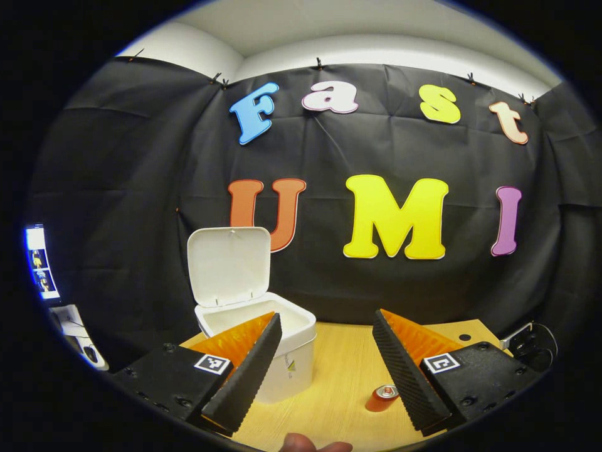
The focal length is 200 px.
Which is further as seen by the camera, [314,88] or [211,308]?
[314,88]

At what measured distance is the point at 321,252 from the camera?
662mm

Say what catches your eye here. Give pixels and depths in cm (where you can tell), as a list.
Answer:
- can (383,397)
- lid (228,265): 40.4 cm
- open bin (283,351): 28.2 cm
- desktop (340,376): 39.8 cm

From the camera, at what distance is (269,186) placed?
72.0 centimetres

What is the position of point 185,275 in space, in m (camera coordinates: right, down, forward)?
(-0.548, 0.249, 0.802)

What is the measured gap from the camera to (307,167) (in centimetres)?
67.6

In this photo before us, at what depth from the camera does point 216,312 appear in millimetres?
372

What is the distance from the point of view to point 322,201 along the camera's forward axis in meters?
0.66

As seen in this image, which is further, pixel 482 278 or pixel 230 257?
pixel 482 278

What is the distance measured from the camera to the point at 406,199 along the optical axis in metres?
0.57

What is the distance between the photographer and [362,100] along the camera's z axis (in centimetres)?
61.4

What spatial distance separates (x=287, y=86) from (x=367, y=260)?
0.90 meters

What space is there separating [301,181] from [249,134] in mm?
361

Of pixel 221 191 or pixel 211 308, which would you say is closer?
pixel 211 308

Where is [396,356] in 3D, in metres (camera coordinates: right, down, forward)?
(0.047, 0.080, 0.077)

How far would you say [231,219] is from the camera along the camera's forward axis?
0.77 m

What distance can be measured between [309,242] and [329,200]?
0.17 metres

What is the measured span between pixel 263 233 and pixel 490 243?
74.1cm
